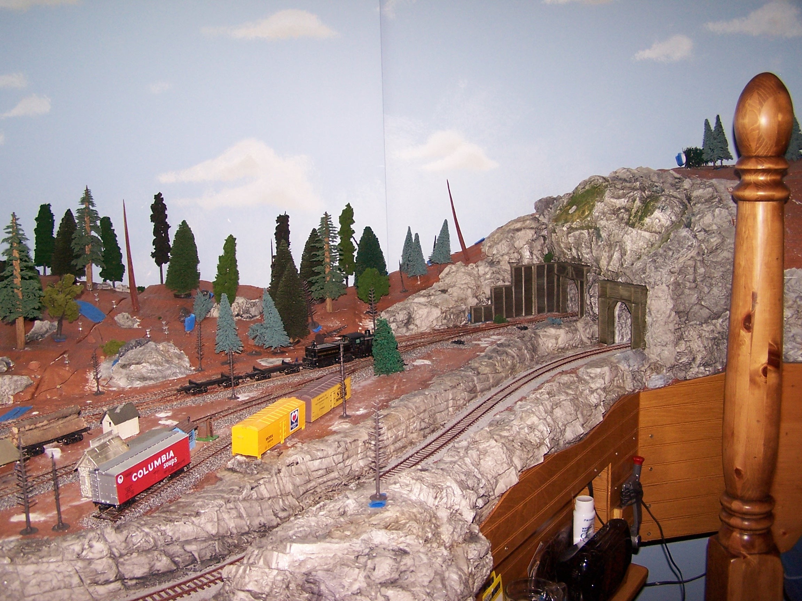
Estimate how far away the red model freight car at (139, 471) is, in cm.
105.8
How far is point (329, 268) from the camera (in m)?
1.738
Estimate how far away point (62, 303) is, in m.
1.486
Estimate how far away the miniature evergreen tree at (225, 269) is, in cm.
169.0
